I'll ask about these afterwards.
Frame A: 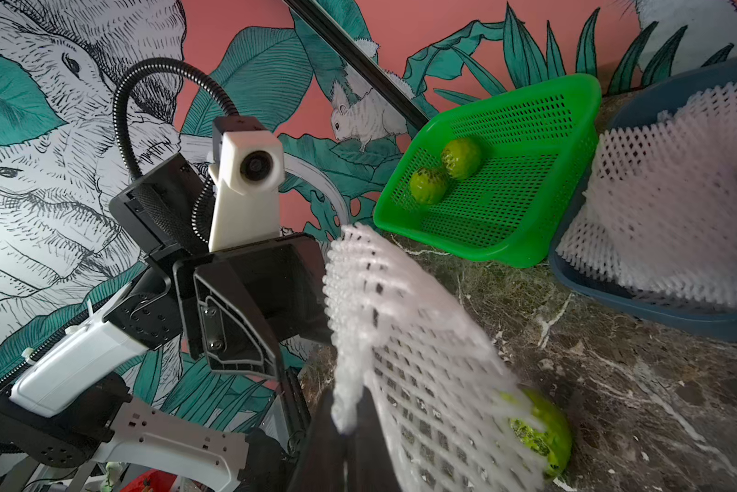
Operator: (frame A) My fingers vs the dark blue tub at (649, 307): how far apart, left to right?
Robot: Right by 24.9 centimetres.
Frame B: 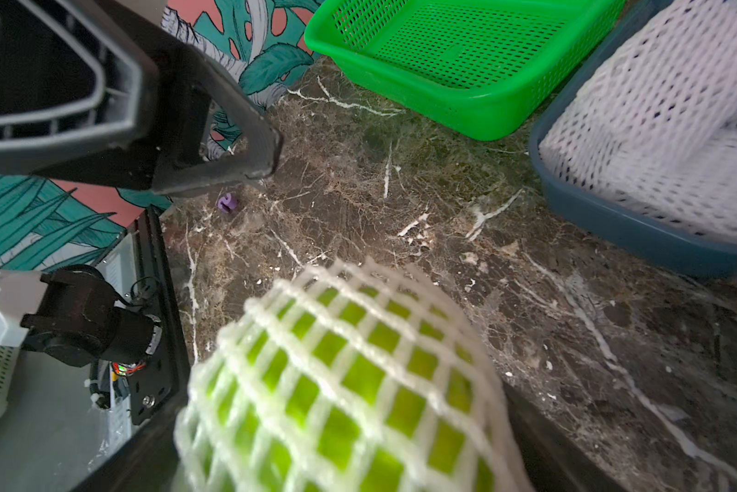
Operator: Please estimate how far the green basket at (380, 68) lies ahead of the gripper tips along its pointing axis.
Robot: About 31.2 centimetres.
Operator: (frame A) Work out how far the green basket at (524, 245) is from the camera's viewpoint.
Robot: About 37.3 centimetres.
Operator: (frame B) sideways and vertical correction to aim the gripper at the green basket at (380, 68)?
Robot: Right by 4.1 centimetres, up by 7.7 centimetres.
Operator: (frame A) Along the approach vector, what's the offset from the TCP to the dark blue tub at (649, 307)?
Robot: About 13.5 centimetres.
